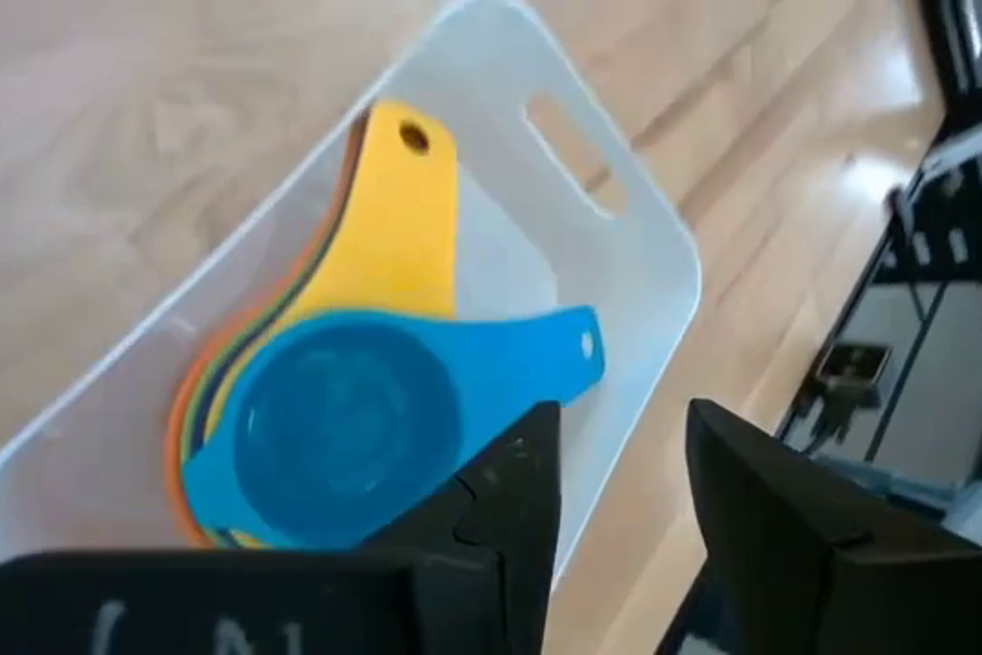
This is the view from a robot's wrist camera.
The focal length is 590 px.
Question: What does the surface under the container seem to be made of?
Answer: Light-coloured wood

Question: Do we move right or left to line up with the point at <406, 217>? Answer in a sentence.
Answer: For alignment with the point at <406, 217>, the direction of travel is left.

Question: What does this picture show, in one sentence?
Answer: It shows a robot gripper over a pale bin that contains a stack of colourful measuring cups.

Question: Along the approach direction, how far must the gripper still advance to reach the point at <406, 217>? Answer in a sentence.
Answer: Moving straight along its axis, the tool tip reaches the level of the point at <406, 217> after 3.0 inches.

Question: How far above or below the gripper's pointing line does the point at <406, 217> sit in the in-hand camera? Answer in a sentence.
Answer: Looking through the wrist camera, the vertical separation between the gripper's forward line and the point at <406, 217> is 1.1 inches up.

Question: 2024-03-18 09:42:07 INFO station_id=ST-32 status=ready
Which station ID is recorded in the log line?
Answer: The station ID is ST-32.

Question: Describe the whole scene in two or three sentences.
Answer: A whitish bin with a slot-shaped handle hole sits on a light wood surface, holding a nested stack of colourful measuring cups with a blue one on top. Dark gripper jaws reach in from the bottom edge. Along the right side, beyond the edge of the wood, there are black frame parts and some equipment.

